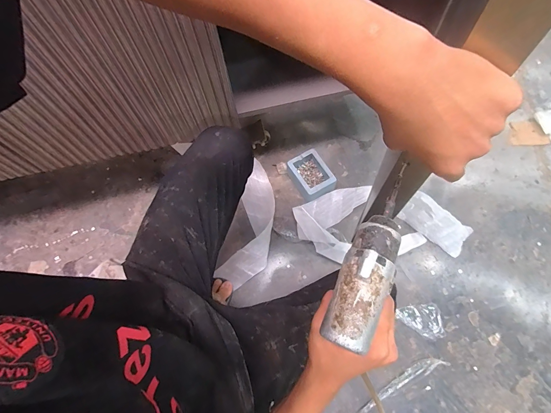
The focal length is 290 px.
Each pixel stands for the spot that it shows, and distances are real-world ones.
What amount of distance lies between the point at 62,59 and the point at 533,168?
1245 millimetres

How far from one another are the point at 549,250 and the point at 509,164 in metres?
0.284

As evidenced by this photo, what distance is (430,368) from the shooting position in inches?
27.04

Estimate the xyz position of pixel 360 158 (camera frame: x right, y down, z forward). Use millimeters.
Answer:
(280, -157, 950)

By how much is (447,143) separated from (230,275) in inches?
26.91

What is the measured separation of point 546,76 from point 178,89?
1.306 metres

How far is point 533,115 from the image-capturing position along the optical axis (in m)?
0.972

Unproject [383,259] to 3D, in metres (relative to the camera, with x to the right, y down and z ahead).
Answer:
(0.098, 0.049, 0.260)

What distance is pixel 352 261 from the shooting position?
0.879 ft

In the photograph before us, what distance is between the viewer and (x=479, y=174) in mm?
902

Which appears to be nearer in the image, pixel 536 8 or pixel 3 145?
pixel 536 8

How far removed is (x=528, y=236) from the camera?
810 mm

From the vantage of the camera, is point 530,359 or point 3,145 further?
point 530,359

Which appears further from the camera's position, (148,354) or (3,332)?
(148,354)

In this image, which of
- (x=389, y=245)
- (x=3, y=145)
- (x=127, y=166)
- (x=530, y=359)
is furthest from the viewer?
(x=127, y=166)

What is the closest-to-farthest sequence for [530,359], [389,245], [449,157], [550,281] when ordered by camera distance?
[449,157] → [389,245] → [530,359] → [550,281]

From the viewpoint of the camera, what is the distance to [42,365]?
0.179 m

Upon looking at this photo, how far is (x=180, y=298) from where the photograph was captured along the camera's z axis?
0.442 metres

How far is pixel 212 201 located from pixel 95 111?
0.311 meters

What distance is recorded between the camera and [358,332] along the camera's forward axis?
241mm

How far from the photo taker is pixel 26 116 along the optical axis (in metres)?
0.571

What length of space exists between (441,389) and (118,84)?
0.969 meters

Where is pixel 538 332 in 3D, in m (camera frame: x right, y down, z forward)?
(0.669, 0.321, 0.711)
